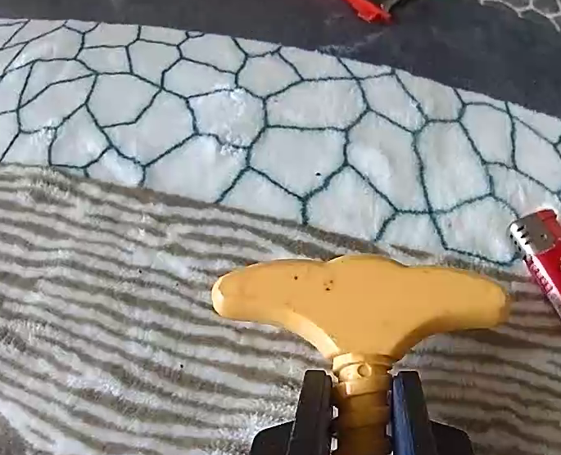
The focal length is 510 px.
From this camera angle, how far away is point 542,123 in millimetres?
199

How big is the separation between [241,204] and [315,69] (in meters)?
0.077

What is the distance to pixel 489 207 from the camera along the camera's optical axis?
0.555 ft

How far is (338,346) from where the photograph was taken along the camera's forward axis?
0.118 meters

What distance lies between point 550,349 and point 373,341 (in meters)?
0.066

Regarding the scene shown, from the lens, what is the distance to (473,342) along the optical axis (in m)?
0.140

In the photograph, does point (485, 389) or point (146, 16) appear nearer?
point (485, 389)

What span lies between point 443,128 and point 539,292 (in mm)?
76

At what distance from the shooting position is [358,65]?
0.688 feet

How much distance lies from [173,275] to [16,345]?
0.053 m

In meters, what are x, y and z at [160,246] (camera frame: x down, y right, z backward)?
(0.006, -0.037, -0.154)

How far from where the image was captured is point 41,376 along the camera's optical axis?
0.128 meters

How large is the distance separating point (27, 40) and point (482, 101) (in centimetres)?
21.7

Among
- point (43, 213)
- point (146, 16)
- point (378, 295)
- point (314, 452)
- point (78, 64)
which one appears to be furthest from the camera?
point (146, 16)

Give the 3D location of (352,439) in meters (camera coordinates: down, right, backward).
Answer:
(0.049, 0.016, -0.109)

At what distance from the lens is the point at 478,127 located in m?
0.193

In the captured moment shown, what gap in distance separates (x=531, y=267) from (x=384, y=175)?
0.060 meters

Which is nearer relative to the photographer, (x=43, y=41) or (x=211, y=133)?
(x=211, y=133)

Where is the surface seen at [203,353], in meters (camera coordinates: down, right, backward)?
(0.034, -0.022, -0.135)

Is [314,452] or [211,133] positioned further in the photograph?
[211,133]

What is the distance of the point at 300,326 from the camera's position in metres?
0.123

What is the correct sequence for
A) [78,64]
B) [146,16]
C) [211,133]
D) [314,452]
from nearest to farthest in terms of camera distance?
[314,452] < [211,133] < [78,64] < [146,16]

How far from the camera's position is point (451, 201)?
16.9cm
